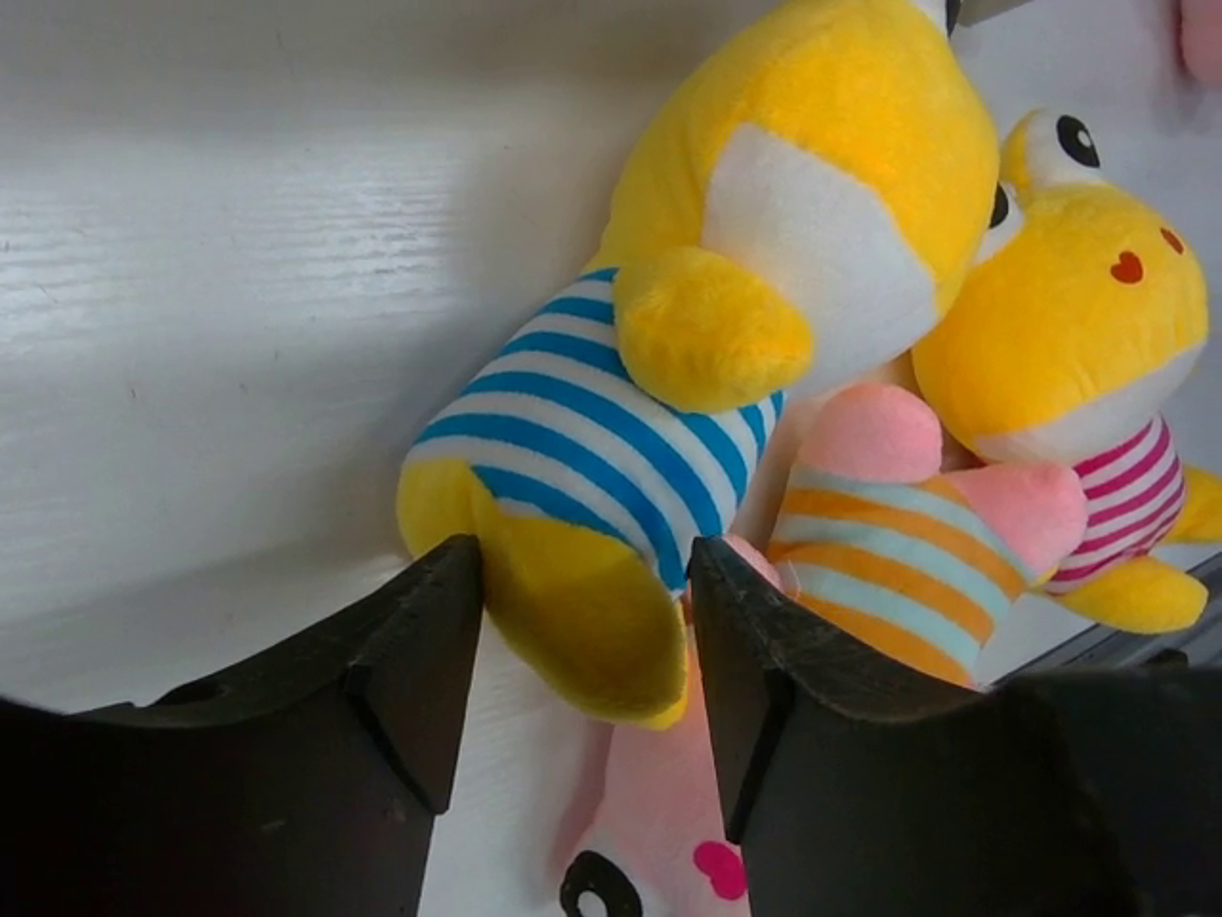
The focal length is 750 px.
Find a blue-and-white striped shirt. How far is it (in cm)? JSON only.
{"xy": [554, 425], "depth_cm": 14.4}
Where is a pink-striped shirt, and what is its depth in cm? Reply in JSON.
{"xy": [1131, 482], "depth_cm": 28.1}
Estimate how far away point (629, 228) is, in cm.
16.1
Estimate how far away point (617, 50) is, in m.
0.22
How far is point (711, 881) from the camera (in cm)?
19.8
